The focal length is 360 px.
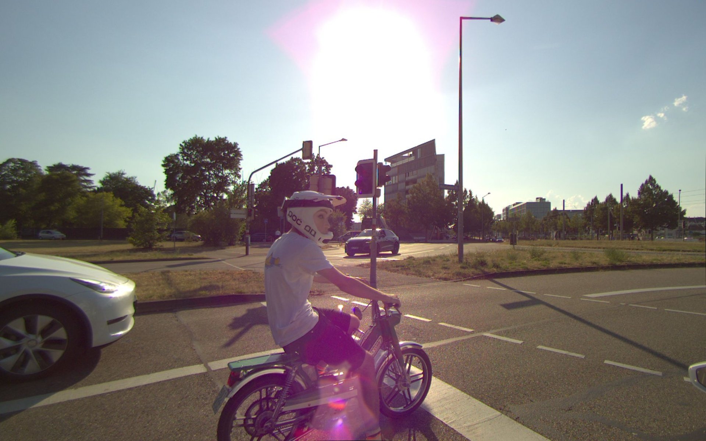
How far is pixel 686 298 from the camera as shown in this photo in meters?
7.63

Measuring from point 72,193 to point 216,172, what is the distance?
1069 inches

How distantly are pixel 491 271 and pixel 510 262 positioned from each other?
1.53m

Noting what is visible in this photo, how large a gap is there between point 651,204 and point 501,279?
9296 cm

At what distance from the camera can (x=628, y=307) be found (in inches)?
264

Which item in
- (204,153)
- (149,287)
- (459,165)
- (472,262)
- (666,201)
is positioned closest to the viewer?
(149,287)

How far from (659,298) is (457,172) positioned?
7790mm

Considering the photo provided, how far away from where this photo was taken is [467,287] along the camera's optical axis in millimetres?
8571

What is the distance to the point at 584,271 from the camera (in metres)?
11.9

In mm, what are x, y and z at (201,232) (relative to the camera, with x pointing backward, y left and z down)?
(-32704, 13927, 834)

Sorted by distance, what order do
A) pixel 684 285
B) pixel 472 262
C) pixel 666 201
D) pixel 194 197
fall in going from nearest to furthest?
1. pixel 684 285
2. pixel 472 262
3. pixel 194 197
4. pixel 666 201

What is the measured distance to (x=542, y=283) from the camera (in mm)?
9298

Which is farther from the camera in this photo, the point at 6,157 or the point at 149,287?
the point at 6,157

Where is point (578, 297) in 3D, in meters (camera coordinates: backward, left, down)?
(-7.55, -4.65, 1.49)

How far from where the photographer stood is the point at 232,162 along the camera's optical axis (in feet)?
243

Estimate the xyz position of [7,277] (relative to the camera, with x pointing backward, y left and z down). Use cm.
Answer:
(-329, 317, 48)

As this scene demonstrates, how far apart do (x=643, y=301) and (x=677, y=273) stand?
6.47 meters

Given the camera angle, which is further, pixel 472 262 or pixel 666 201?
pixel 666 201

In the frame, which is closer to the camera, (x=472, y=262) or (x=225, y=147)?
(x=472, y=262)

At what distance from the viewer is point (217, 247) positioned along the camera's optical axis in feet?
91.3

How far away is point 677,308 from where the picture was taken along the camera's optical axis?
21.8ft

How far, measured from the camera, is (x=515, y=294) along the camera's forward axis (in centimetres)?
782

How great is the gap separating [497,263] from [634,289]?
403 centimetres
